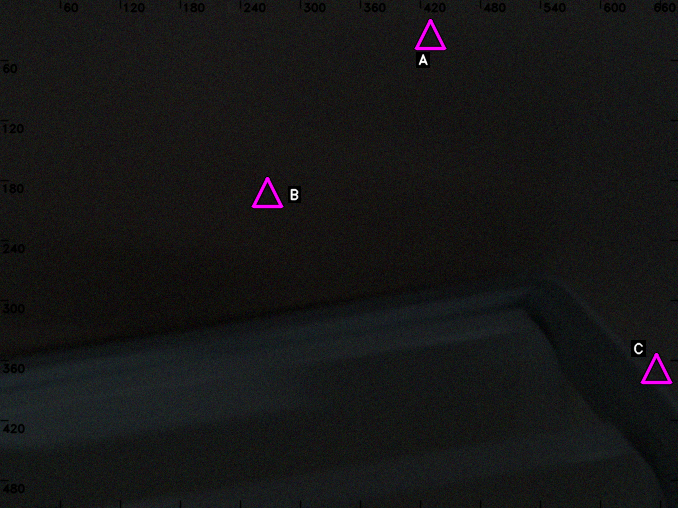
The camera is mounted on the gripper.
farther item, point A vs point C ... Point C.
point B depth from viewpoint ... 223mm.
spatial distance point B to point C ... 204mm.
